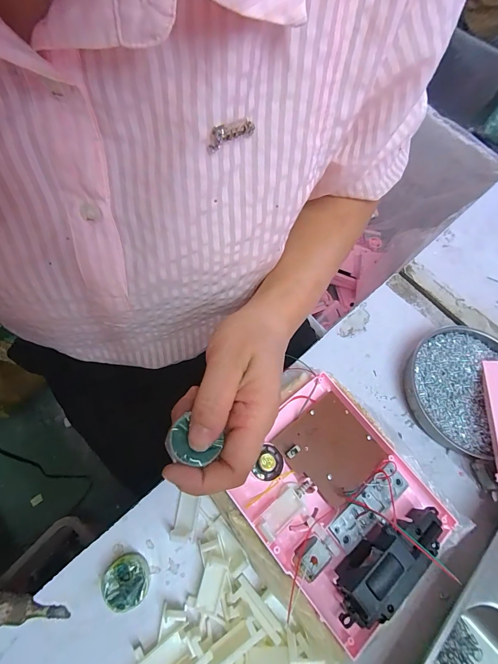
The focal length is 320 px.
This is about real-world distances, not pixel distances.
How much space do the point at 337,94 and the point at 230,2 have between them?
0.084 metres

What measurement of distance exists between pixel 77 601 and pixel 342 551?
8.15 inches

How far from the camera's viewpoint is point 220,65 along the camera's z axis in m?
0.152

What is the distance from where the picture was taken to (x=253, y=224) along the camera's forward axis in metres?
0.212

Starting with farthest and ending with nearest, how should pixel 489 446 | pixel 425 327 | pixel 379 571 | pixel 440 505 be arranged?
pixel 425 327 → pixel 489 446 → pixel 440 505 → pixel 379 571

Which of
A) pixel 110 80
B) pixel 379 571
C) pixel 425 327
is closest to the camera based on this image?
pixel 110 80

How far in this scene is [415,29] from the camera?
18.3 cm

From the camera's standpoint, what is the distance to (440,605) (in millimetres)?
265

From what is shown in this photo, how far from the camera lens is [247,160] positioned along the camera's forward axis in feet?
0.625

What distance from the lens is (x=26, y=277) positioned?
0.195 meters

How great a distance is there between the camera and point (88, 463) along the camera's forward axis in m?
0.880

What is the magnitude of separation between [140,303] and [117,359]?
0.346ft

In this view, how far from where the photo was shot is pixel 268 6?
136 millimetres

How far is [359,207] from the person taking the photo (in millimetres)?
313

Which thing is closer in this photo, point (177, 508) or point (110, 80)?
point (110, 80)

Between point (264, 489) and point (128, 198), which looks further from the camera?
point (264, 489)

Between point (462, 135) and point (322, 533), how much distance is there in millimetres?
1183

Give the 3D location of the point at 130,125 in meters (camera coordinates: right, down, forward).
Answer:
(-0.062, -0.108, 0.169)

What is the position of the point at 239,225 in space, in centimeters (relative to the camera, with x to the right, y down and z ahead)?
(-0.6, -6.8, 21.0)

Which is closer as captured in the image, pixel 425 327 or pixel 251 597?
pixel 251 597

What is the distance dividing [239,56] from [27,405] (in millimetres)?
1036

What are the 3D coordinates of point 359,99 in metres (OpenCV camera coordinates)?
(0.062, -0.131, 0.188)

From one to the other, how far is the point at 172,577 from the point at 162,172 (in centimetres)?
29.5
